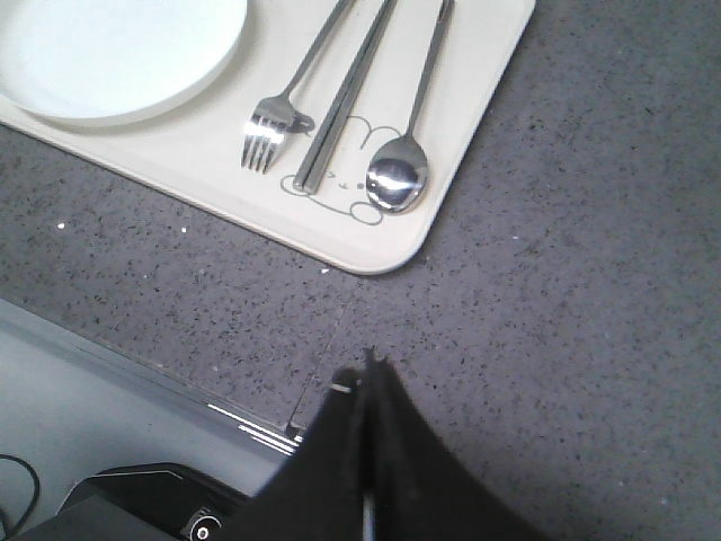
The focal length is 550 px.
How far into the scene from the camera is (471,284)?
0.313 m

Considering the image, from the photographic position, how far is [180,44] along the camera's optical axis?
39.2 cm

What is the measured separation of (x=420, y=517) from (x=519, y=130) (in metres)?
0.329

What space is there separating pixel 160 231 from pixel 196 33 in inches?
6.22

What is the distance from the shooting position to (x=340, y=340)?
300 mm

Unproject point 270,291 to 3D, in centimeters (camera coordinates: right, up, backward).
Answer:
(-4.9, -1.9, -31.4)

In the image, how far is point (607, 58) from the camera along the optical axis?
0.383m

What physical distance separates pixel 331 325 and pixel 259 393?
0.171 ft

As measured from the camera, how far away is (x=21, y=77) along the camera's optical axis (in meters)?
0.381

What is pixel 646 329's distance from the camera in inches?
11.83

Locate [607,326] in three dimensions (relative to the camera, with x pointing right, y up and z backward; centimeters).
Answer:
(13.5, -3.7, -30.1)

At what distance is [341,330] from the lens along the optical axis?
0.302 meters

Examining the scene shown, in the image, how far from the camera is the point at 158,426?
3.545 ft

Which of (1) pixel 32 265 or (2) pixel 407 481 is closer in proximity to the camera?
(2) pixel 407 481

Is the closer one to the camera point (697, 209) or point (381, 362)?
point (381, 362)

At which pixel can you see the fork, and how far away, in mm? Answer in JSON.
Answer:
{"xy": [270, 129], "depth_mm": 355}

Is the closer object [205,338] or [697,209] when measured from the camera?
[205,338]

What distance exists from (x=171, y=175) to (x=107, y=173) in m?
0.041
